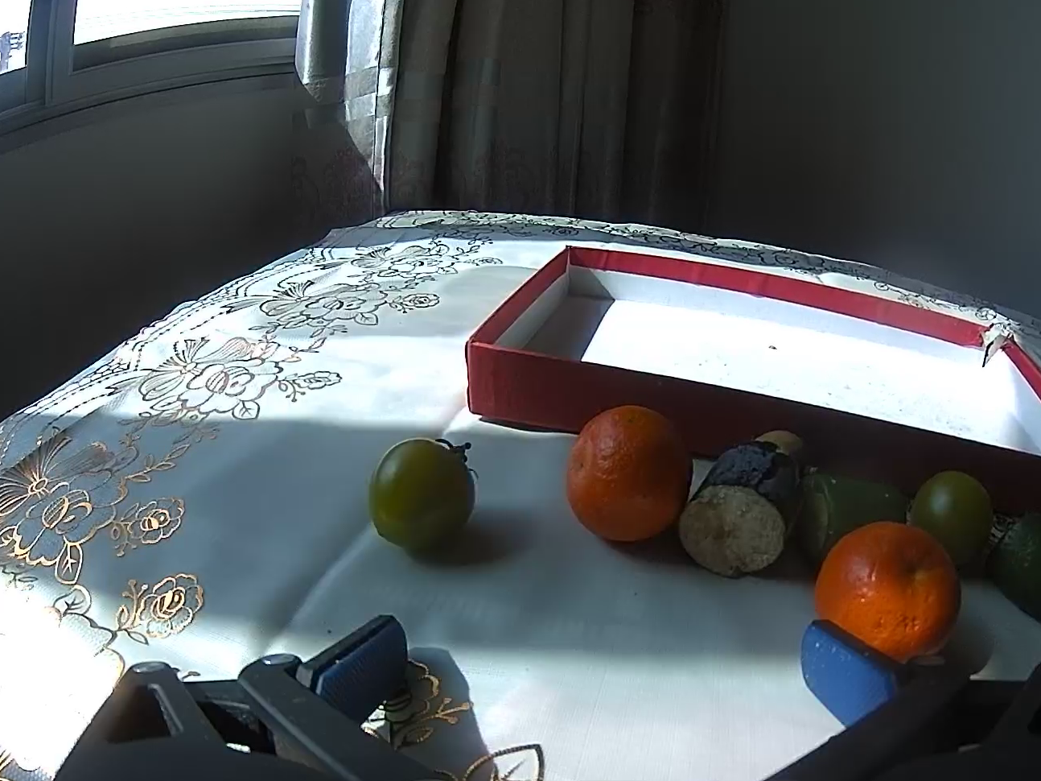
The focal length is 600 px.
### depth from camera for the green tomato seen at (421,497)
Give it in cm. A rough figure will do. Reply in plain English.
Relative to the camera, the green tomato seen at (421,497) sits at a depth of 17 cm.

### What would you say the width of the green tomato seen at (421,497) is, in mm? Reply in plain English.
Edge to edge, the green tomato seen at (421,497) spans 34 mm.

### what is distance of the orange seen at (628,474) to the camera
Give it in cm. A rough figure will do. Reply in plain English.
In camera coordinates, the orange seen at (628,474) has a depth of 18 cm.

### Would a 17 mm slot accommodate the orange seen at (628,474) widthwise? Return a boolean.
false

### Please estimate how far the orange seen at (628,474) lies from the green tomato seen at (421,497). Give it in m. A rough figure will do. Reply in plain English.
The straight-line distance between the orange seen at (628,474) and the green tomato seen at (421,497) is 0.06 m.

